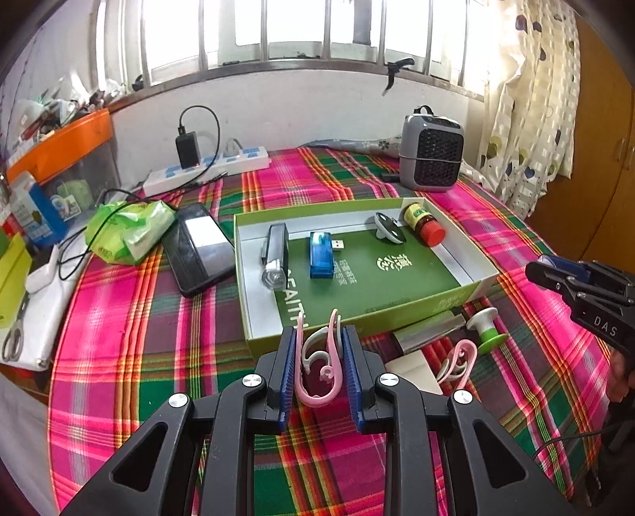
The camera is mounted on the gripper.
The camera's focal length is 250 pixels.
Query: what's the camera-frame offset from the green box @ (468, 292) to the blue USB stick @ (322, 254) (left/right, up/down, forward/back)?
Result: Left 135mm, then up 35mm, then forward 33mm
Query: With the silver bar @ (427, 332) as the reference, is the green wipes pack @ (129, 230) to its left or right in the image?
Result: Left
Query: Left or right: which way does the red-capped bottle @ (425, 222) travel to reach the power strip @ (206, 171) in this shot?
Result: Left
